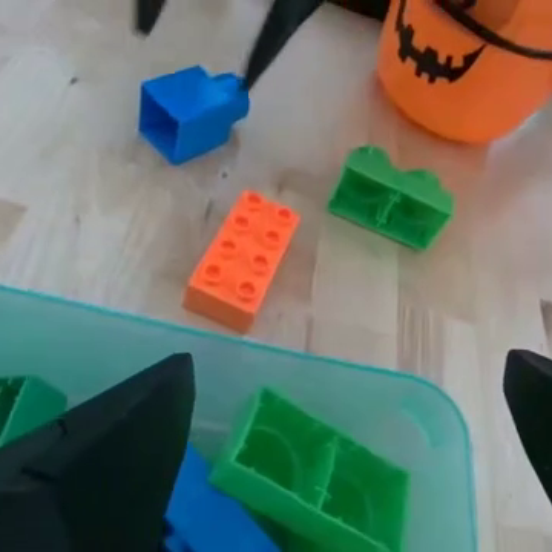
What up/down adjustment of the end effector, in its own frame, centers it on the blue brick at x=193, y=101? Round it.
Up by 2 in.
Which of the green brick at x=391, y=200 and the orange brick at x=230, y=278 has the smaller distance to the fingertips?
The orange brick.
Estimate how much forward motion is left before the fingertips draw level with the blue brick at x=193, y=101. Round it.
7 in.
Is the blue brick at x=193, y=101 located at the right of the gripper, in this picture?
No.
